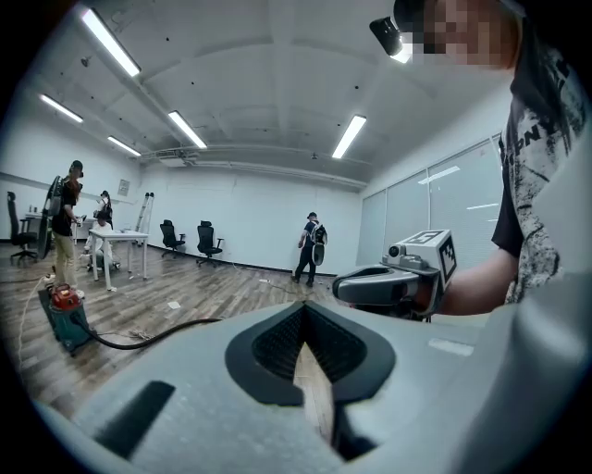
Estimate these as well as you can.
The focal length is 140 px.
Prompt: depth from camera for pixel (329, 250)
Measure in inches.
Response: 149.3 in

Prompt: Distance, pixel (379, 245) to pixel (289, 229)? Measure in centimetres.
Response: 225.4 cm

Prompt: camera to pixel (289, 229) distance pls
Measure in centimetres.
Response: 371.8 cm

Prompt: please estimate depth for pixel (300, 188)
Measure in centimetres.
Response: 376.2 cm

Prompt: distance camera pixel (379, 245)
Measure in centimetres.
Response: 283.9 cm

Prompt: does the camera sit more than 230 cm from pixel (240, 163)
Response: Yes

